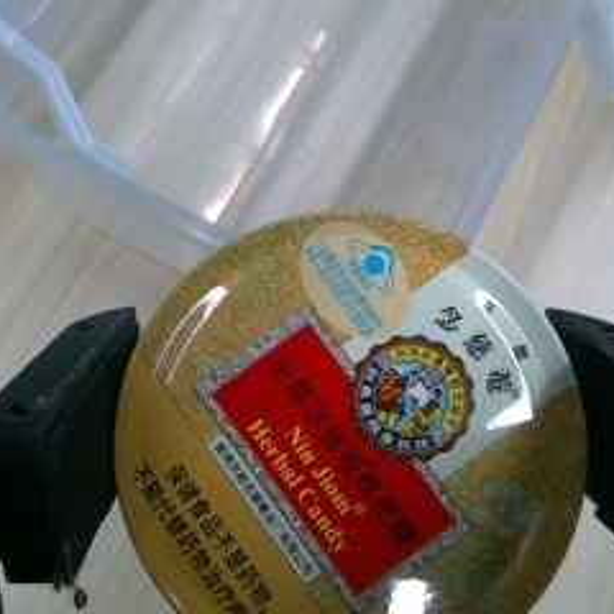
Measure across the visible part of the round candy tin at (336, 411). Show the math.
Physical span ≈ 6.4 cm
Endpoints: (121, 411), (579, 411)
Span in the image = 579 − 121 = 458 px
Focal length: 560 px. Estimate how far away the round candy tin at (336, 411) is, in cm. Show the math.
Distance from the camera = focal length × physical span ÷ span in the image = 560 × 6.4 ÷ 458 = 7.8 cm
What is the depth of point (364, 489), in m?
0.075
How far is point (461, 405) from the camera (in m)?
0.076
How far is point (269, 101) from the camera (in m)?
0.260
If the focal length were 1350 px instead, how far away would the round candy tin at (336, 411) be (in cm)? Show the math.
Distance from the camera = focal length × physical span ÷ span in the image = 1350 × 6.4 ÷ 458 = 18.9 cm
